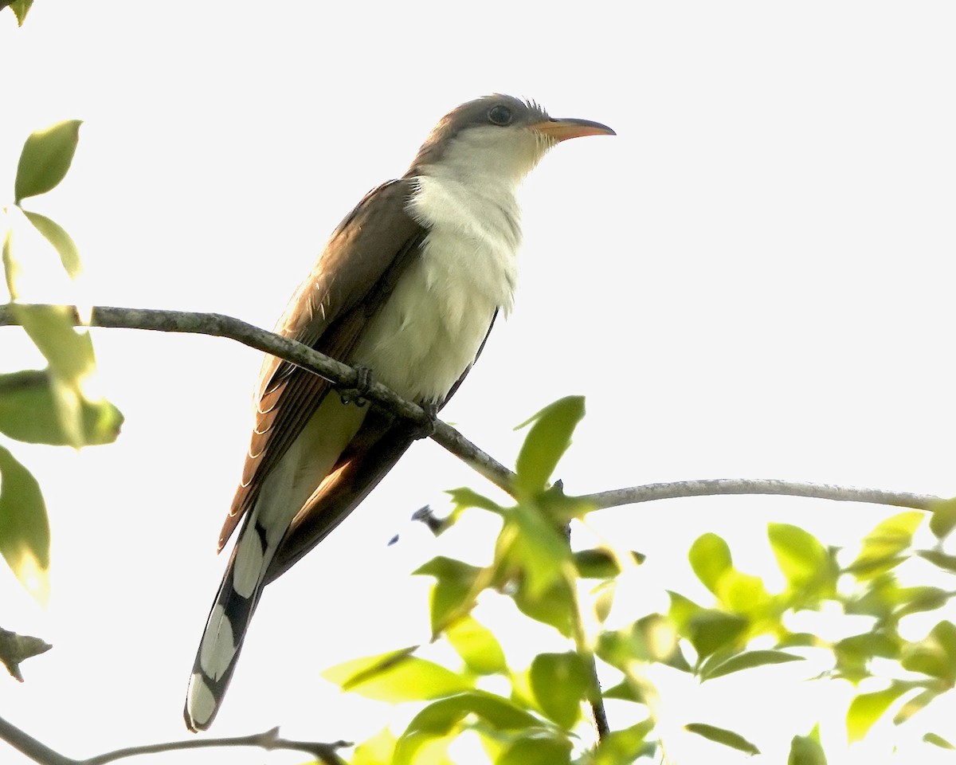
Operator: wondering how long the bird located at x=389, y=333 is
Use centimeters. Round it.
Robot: approximately 25 centimetres
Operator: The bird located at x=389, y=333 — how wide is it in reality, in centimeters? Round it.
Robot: approximately 7 centimetres
